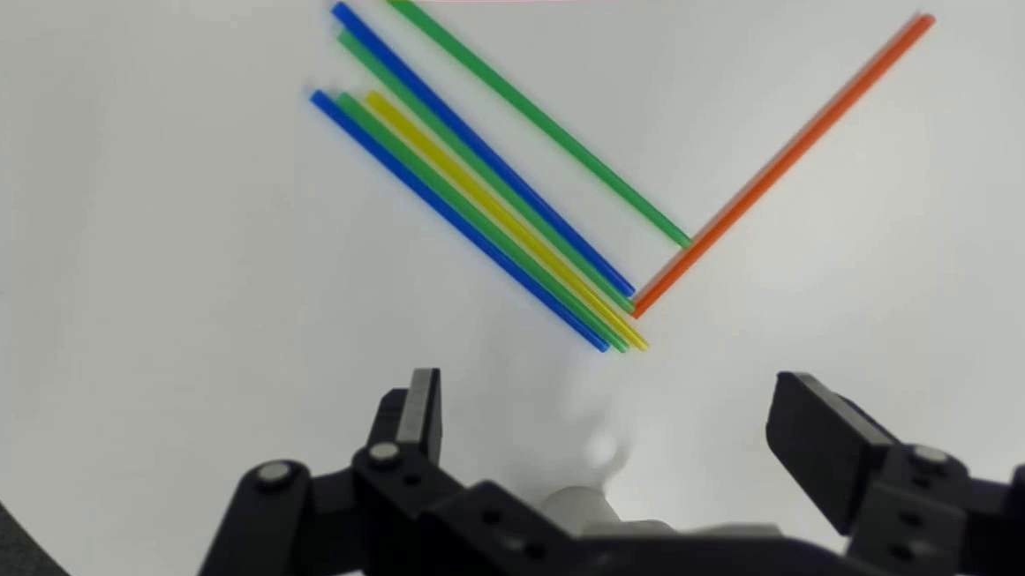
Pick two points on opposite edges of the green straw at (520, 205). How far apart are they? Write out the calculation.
True span ≈ 25.4 cm
Endpoints: (341, 33), (631, 311)
Span in pixels = √((631 − 341)² + (311 − 33)²) = 402 px
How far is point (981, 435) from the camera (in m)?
0.531
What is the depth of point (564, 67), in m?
0.350
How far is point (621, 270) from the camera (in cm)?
41.1
